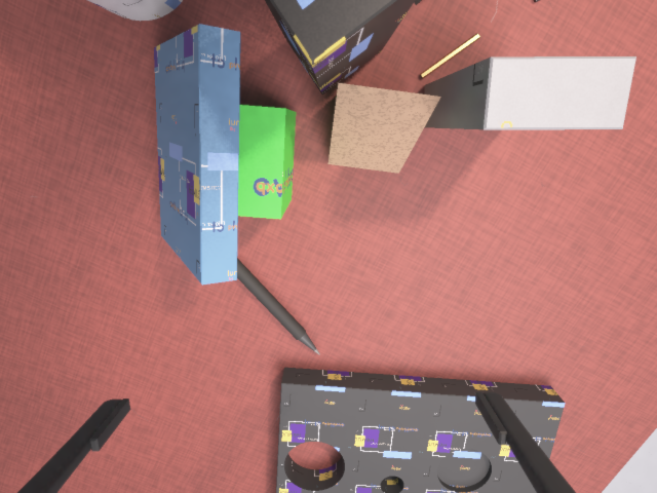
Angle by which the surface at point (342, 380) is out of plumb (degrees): 0°
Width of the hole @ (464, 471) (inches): 1.6 in
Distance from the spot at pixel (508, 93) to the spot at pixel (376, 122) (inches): 3.0 in
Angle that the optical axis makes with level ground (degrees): 74°
